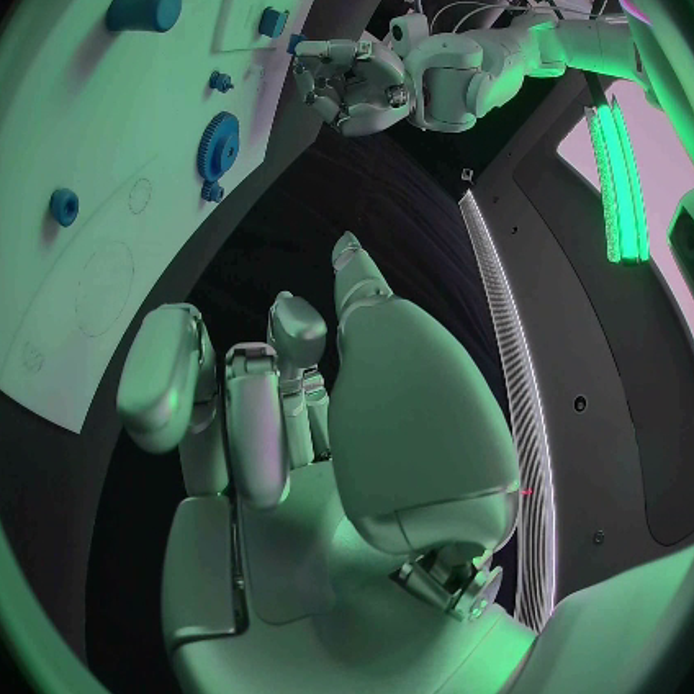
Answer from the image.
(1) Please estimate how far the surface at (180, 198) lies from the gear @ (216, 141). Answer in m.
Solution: About 0.056 metres.
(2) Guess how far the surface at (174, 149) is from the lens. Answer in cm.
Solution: About 11.6 centimetres.
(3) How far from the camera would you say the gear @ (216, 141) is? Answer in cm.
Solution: About 15.2 centimetres.
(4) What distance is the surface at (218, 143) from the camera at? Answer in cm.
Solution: About 15.5 centimetres.
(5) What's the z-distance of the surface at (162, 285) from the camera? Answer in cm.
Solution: About 19.6 centimetres.
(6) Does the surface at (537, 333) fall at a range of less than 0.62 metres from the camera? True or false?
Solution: False.
